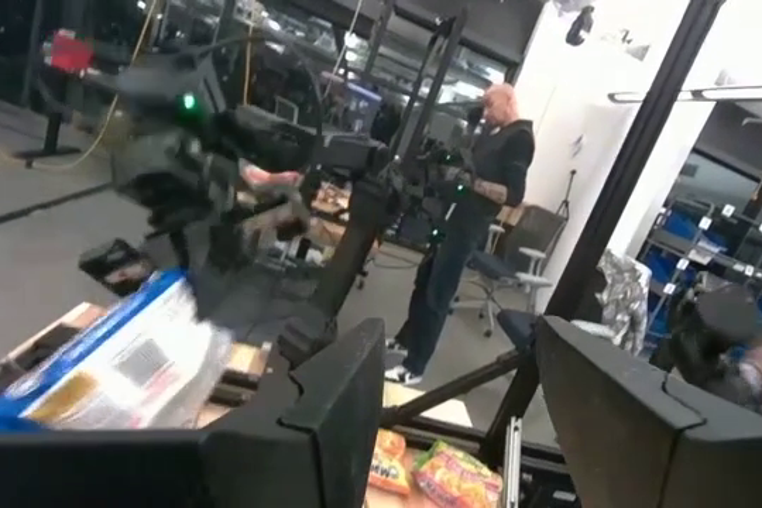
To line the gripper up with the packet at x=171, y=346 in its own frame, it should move 187 mm left and 109 mm down.
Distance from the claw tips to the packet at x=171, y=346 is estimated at 279 mm.
